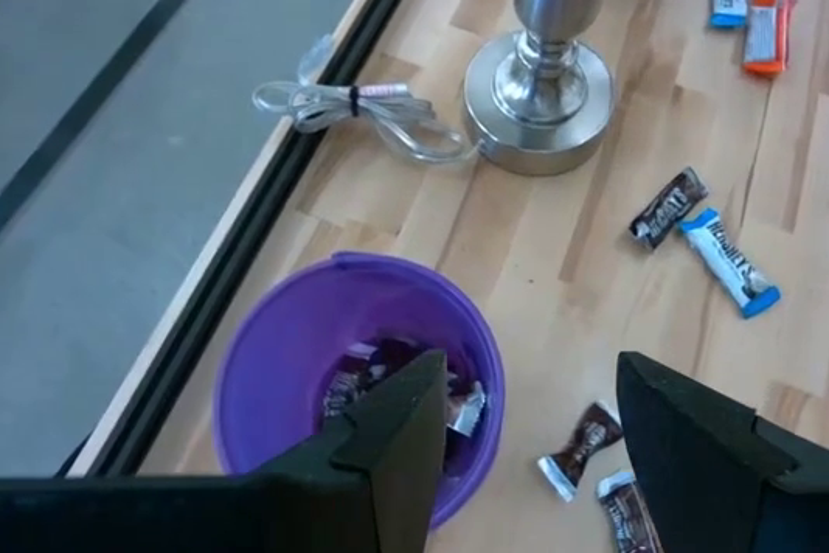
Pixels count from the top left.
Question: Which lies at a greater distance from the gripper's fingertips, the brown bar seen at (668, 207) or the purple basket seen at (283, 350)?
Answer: The brown bar

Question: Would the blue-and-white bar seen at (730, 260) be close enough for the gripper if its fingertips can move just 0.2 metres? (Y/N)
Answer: N

